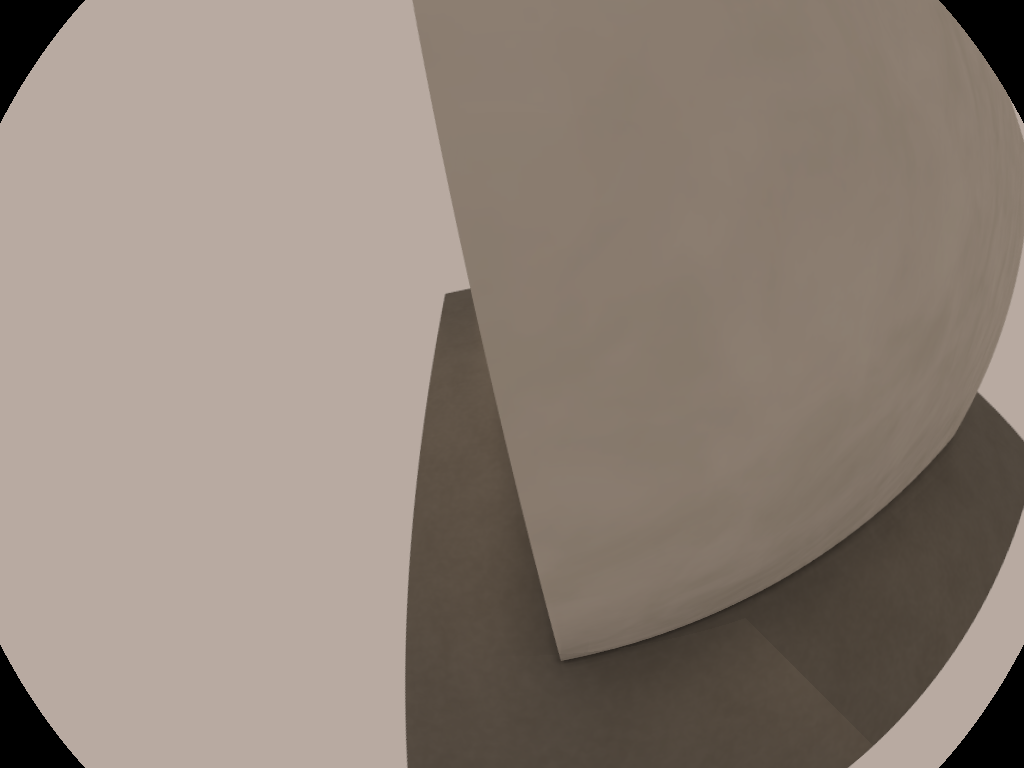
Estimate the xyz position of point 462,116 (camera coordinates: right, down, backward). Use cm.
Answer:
(-3.4, -18.4, -18.8)

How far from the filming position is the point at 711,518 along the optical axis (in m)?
0.531

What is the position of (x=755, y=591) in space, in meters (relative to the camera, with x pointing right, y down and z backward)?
(1.101, 0.939, -1.093)

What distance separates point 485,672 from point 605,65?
175.6 cm

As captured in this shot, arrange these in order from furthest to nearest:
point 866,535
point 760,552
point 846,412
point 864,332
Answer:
point 866,535
point 760,552
point 846,412
point 864,332

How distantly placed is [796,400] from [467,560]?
1648mm

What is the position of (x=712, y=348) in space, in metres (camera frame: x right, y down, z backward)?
(0.210, -0.037, -0.319)

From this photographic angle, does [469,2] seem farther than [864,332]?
No

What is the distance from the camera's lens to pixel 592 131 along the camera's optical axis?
0.201m

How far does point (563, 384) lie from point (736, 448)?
308 millimetres

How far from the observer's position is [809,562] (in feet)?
3.708

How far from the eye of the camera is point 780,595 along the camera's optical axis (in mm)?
1070

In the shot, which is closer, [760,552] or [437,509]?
[760,552]

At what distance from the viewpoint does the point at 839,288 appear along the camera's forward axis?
29.1cm

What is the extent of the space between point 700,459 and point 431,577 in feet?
5.206

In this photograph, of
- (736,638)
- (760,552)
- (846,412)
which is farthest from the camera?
(736,638)

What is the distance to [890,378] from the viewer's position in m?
0.418

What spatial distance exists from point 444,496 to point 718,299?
6.456 feet

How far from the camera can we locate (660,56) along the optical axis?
0.534 ft

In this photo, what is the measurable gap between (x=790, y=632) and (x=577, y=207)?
1864mm

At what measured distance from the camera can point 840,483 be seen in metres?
0.625

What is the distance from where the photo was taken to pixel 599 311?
0.284 m

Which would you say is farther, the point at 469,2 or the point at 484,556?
the point at 484,556
